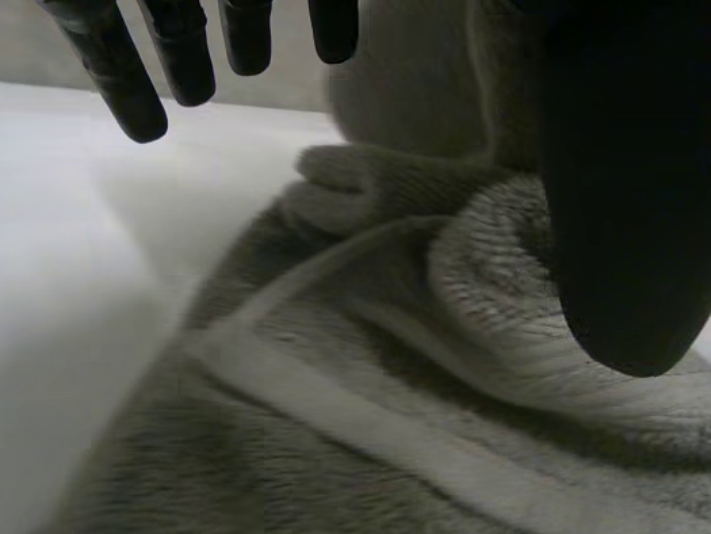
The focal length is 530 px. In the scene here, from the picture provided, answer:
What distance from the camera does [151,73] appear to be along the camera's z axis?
2.133 ft

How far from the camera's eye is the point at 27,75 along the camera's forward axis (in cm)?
58.0

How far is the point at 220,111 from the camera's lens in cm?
65.5

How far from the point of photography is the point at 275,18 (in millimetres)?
710

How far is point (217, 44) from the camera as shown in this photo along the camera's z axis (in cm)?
67.8

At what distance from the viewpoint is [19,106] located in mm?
483

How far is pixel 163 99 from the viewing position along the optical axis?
65.5 centimetres

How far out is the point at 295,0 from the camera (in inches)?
28.21
